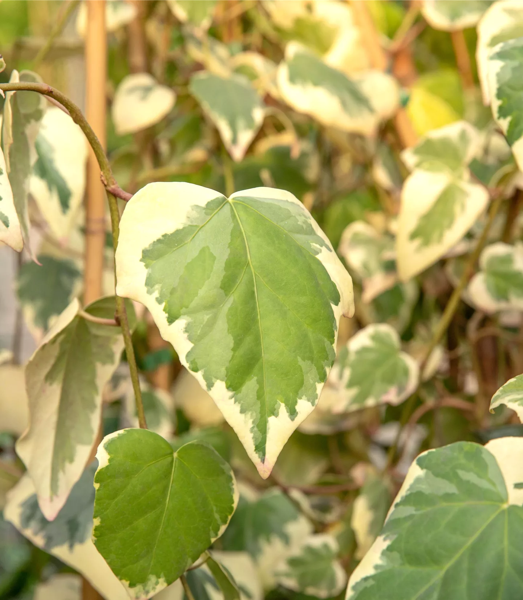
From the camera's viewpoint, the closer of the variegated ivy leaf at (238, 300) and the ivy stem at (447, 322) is the variegated ivy leaf.
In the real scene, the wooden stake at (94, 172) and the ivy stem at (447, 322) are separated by 24 centimetres, point to point.
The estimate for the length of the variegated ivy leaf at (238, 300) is 11 centimetres.
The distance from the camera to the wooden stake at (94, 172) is 53 centimetres.
